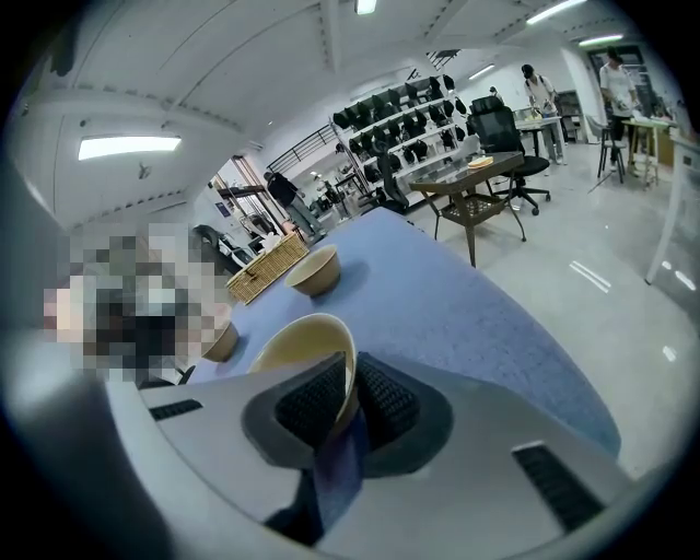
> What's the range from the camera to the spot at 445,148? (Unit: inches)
79.3 in
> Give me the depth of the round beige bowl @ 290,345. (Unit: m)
0.144 m
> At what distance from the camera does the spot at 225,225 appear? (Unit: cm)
348.2 cm
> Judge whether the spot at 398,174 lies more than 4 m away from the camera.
nope
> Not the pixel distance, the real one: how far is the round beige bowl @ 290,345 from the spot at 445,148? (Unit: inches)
125.0 in
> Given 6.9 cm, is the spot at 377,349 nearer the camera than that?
nope
